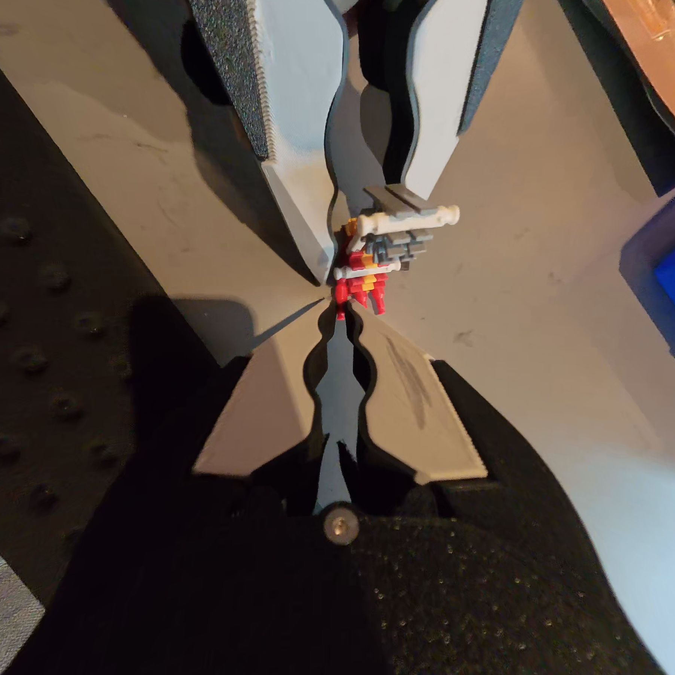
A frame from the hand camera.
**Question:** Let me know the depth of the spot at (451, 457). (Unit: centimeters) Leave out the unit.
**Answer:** 6.7

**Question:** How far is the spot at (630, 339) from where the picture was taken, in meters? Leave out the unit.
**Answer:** 0.192

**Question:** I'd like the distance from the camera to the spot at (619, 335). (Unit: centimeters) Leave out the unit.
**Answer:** 19.1

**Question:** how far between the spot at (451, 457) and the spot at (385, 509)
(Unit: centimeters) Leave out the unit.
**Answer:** 10.8

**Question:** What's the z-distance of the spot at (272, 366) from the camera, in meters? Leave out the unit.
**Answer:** 0.093

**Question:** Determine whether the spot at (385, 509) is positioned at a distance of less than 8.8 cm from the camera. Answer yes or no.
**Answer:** no

